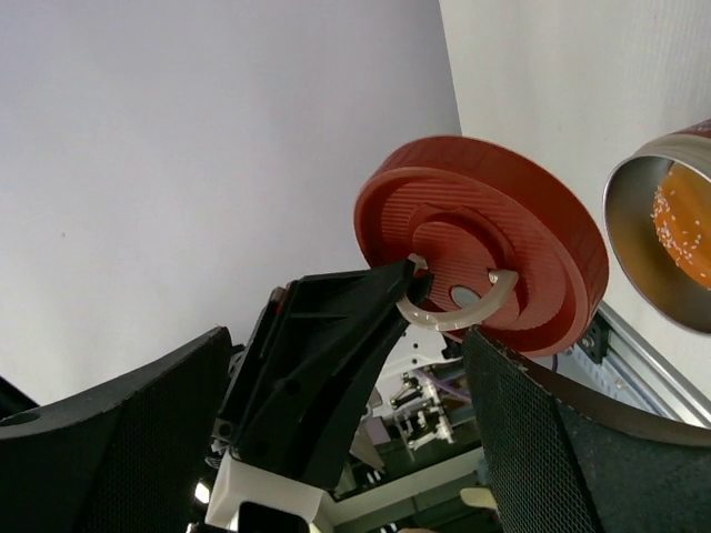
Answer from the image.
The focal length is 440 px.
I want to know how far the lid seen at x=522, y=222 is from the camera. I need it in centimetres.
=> 15.3
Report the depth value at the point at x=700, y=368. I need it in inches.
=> 13.4
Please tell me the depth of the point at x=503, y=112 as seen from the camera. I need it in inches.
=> 19.6
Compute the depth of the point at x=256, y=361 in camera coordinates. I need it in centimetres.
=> 24.0
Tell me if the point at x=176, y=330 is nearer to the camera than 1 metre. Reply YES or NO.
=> YES
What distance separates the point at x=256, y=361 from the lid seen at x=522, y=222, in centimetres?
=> 15.8
